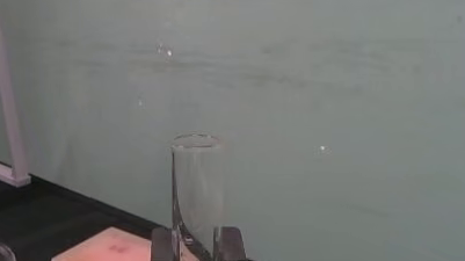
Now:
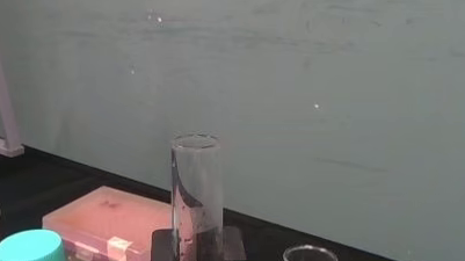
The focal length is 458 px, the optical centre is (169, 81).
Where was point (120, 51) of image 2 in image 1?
[128, 82]
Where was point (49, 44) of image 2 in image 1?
[58, 71]
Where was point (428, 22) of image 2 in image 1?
[435, 72]
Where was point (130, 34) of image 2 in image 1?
[139, 66]
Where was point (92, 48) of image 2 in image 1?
[101, 77]
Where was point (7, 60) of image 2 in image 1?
[15, 84]
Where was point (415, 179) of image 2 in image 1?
[420, 226]
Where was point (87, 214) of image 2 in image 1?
[96, 257]
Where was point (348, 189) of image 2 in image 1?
[352, 233]
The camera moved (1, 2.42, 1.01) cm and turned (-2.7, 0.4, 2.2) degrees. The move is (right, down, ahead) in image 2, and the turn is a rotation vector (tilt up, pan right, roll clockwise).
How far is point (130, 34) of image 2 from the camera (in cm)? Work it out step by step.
Same point in image 1: (139, 66)
Lens distortion: small
Corrected for the turn = (139, 66) rotated by (2.7, -0.4, -2.2) degrees = (135, 46)
Disparity in y = 46 - 34 = 12 px
Pixels from centre = 46 - 81 = -35 px
Depth = (focal length * move down - pixels from centre * move ahead) / disparity = (458 * 2.42 - (-35) * 1.01) / 12 = (1108.36 - (-35.35)) / 12 = 1143.71 / 12 = 95.3 cm
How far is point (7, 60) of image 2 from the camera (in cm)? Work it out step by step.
Same point in image 1: (15, 84)
Lens distortion: small
Corrected for the turn = (15, 84) rotated by (2.7, -0.4, -2.2) degrees = (11, 68)
Disparity in y = 68 - 60 = 8 px, too small to triangulate
Depth ~ 130.3 cm
